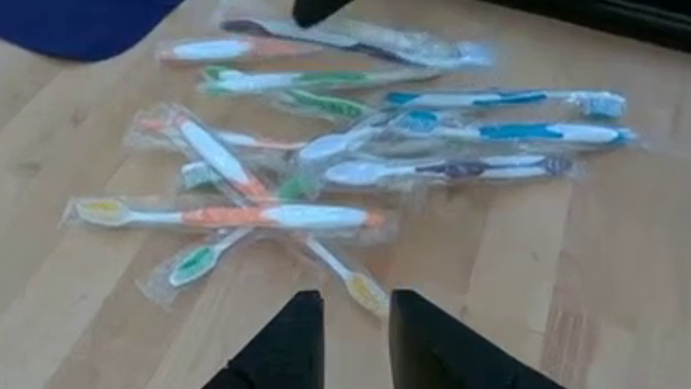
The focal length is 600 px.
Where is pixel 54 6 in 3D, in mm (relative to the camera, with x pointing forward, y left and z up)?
(481, 242, 157)

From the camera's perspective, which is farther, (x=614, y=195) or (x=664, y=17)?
(x=664, y=17)

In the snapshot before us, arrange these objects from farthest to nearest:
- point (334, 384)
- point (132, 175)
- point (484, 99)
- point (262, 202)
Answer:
point (484, 99), point (132, 175), point (262, 202), point (334, 384)

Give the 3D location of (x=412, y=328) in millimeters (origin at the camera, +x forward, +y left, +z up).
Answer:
(89, -10, -20)

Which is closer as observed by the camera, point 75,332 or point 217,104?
point 75,332

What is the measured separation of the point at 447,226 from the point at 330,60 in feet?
0.559

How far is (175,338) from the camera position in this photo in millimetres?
315

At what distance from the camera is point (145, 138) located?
0.402 meters

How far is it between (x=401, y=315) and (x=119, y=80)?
0.396 meters

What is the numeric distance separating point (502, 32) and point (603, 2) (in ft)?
0.295

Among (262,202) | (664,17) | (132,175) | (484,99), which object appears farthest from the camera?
(664,17)

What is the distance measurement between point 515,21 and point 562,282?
0.253m

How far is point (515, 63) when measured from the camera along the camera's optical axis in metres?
0.483

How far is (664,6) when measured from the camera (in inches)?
20.83

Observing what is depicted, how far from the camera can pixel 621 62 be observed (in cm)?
49.5

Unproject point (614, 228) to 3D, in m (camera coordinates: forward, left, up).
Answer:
(0.389, -0.167, -0.022)

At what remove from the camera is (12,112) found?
0.407 m

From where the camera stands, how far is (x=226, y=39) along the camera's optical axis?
475 mm

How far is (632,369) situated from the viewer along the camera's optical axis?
0.331 m

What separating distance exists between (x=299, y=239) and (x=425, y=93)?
0.129 meters

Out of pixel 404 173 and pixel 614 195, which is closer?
pixel 404 173

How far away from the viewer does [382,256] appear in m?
0.360

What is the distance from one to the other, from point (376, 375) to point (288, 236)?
97 mm
